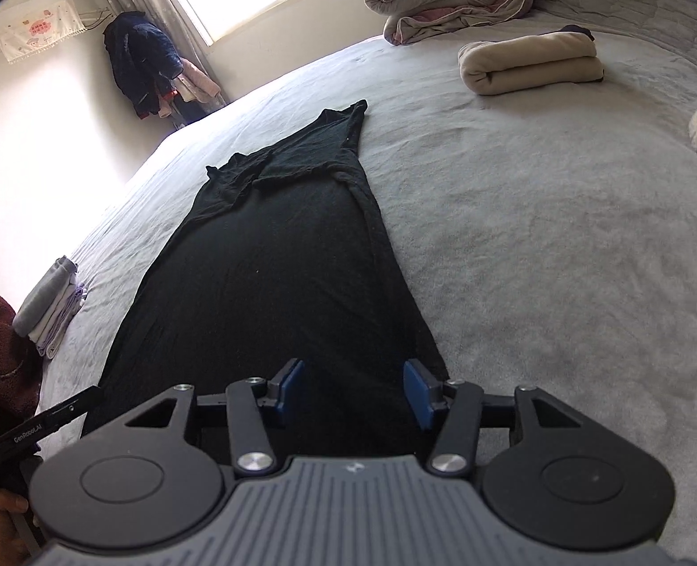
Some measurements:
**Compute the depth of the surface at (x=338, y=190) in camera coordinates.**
Roughly 303 mm from the viewpoint.

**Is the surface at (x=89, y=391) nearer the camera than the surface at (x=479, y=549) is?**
no

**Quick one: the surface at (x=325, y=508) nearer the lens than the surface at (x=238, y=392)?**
yes

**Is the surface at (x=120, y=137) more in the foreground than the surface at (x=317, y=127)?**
no

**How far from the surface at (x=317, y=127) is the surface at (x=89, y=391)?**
Best guess: 481 mm.

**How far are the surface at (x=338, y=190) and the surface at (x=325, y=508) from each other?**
Approximately 286 mm.

